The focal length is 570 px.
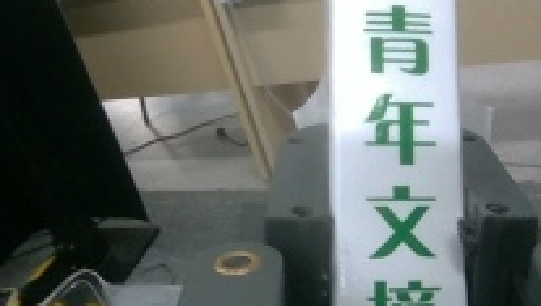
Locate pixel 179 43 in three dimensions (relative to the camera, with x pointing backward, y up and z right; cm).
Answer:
(-166.8, 31.9, -26.0)

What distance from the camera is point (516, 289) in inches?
2.95

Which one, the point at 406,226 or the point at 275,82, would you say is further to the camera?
the point at 275,82

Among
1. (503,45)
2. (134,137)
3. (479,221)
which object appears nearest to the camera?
(479,221)

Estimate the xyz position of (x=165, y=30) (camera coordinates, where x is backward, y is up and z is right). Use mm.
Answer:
(-1658, 355, -296)

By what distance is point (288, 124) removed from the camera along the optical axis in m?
1.88

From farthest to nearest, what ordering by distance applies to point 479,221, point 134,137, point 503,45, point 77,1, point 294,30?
1. point 134,137
2. point 77,1
3. point 294,30
4. point 503,45
5. point 479,221

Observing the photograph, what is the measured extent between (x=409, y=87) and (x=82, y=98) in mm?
1412

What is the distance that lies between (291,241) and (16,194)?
1.75 meters

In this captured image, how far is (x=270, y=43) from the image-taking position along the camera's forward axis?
1.57 meters

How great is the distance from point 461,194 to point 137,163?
2157mm

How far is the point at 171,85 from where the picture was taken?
70.03 inches

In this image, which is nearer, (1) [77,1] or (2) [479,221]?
(2) [479,221]

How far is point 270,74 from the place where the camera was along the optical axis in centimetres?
163.7

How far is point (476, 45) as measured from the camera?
136.6cm

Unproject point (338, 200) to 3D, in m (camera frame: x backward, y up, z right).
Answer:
(-0.080, -0.007, 0.010)

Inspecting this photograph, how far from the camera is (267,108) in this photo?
1.77 m

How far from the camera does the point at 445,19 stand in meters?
0.08

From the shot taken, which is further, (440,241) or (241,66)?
(241,66)

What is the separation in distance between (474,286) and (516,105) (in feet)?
6.23

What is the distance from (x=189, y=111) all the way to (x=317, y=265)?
239.3cm

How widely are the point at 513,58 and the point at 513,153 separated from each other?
36.0 cm

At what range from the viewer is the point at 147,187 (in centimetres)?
201.6
